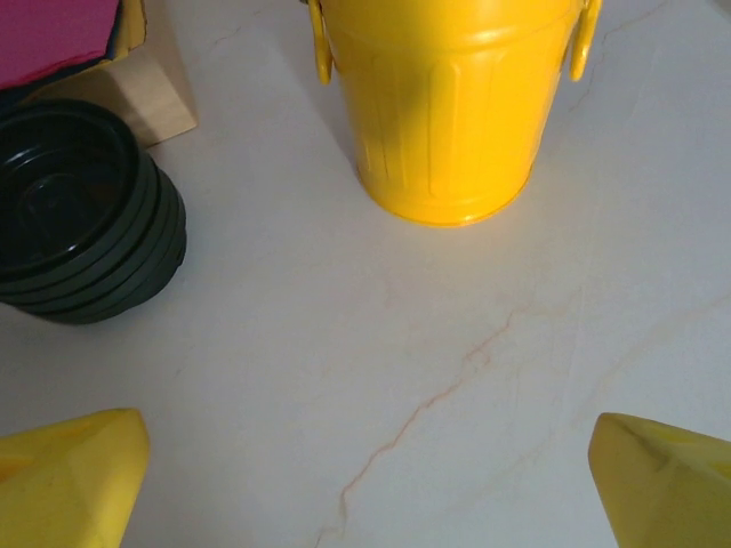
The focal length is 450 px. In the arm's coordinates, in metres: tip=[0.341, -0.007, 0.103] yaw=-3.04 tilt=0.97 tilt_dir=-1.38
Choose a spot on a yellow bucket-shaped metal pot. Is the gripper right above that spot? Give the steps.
Yellow bucket-shaped metal pot: at (451, 103)
Where the gripper would land: (397, 470)
Offset right in the picture: about 0.026 m
Offset up in the picture: about 0.108 m
Picture right, in the arm's axes = (cos(yaw), sin(yaw)) = (cos(-3.04), sin(-3.04)) = (-0.995, -0.101)
Picture up, in the arm's axes = (-sin(yaw), cos(yaw)) = (0.101, -0.995)
Move = offset right * picture right + offset up * picture up = 0.026 * (-0.995, -0.101) + 0.108 * (0.101, -0.995) = (-0.015, -0.110) m
Goal = tip + move = (0.341, -0.007) + (-0.015, -0.110) = (0.326, -0.117) m
Distance to move = sqrt((-0.015)^2 + (-0.110)^2) = 0.111 m
Lined up (within 0.02 m)? 0.111 >= 0.02, so no
